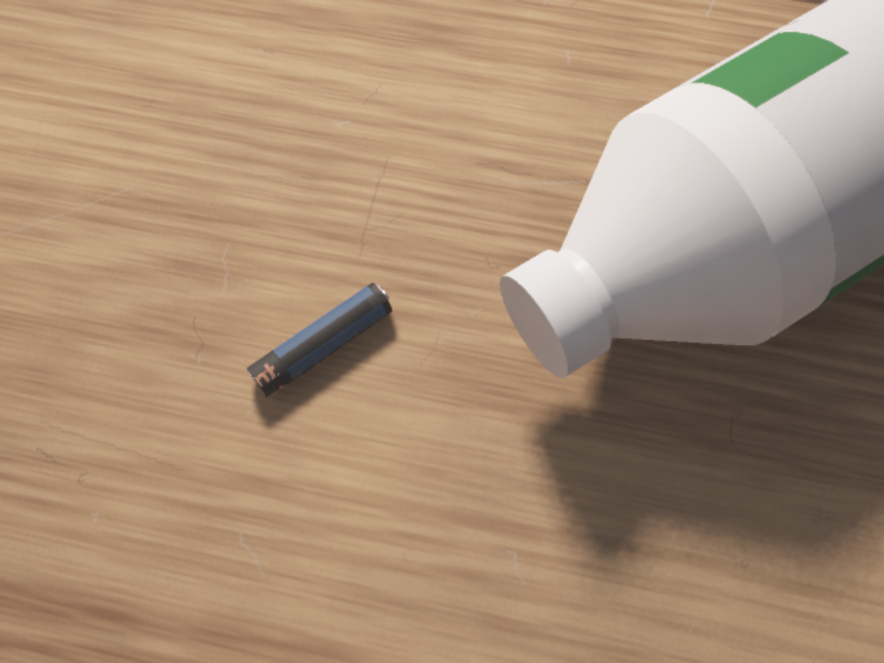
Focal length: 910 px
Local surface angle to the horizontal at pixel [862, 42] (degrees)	14 deg
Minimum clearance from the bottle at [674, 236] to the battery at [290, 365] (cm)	3.8 cm
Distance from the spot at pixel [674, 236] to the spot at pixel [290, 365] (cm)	11.0 cm
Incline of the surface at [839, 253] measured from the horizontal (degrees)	60 deg
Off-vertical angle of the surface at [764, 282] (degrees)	30 deg
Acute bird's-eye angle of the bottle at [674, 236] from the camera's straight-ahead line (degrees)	61 deg
